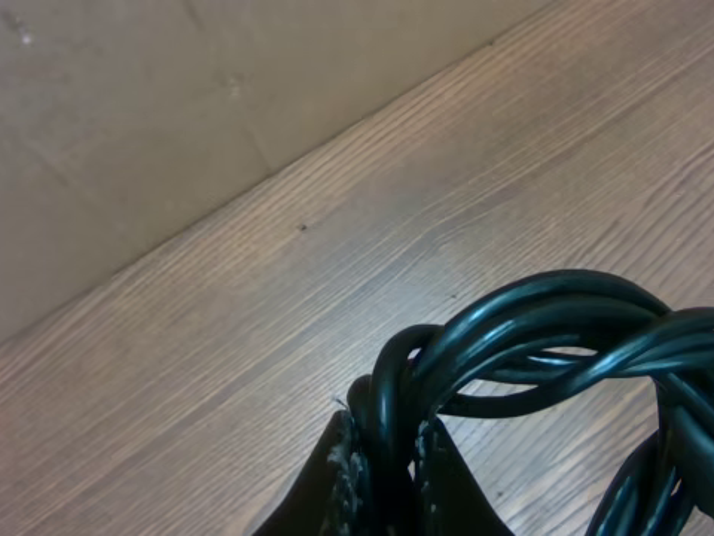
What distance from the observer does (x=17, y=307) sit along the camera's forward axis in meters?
0.451

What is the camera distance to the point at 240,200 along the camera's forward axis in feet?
1.654

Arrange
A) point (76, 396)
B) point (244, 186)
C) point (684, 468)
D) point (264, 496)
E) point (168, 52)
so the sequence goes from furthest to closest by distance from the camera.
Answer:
point (244, 186)
point (76, 396)
point (264, 496)
point (168, 52)
point (684, 468)

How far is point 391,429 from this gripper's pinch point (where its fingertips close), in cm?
1.4

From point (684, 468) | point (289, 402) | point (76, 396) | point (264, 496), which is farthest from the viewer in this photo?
point (76, 396)

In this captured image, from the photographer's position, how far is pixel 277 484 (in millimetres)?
390

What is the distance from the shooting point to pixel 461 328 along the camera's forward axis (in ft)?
0.308

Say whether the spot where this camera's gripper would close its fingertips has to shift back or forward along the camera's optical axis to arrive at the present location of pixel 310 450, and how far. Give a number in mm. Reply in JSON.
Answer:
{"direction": "forward", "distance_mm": 302}

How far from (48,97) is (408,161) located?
0.998 ft

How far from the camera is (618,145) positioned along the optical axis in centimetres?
47.6

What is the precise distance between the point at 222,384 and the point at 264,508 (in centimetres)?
10.7

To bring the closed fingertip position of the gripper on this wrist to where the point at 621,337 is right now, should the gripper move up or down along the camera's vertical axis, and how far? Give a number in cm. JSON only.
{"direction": "up", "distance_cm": 1.9}

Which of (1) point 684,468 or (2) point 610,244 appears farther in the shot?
(2) point 610,244

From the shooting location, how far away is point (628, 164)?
0.465 m

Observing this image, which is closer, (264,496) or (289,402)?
(264,496)

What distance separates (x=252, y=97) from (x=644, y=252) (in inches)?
15.03

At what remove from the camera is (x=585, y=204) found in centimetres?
45.4

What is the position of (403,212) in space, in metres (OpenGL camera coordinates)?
(0.047, 0.055, -0.475)

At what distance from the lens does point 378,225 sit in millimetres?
472

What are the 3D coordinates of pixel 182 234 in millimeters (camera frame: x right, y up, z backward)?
(-172, 33, -496)

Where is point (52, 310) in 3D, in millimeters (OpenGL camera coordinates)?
(-285, -40, -478)

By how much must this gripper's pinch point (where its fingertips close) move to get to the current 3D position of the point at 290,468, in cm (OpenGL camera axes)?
(-6.0, -12.7, -29.9)

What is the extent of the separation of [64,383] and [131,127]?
0.772ft

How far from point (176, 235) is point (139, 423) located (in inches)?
7.03

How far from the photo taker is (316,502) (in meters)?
0.061

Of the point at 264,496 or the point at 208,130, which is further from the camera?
the point at 208,130

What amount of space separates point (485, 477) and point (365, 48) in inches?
15.52
